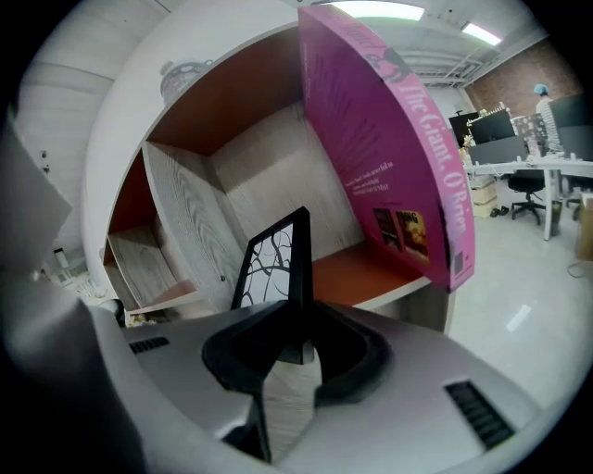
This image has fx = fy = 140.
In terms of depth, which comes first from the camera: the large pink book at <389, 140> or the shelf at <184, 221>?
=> The large pink book
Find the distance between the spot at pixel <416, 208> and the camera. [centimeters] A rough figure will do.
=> 8 centimeters
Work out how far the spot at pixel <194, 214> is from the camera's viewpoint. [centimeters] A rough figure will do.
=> 16 centimeters
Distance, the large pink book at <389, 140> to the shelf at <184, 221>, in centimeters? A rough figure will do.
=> 21 centimeters
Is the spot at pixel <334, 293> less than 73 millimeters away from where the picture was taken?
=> Nope
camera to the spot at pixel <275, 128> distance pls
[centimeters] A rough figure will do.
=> 20 centimeters
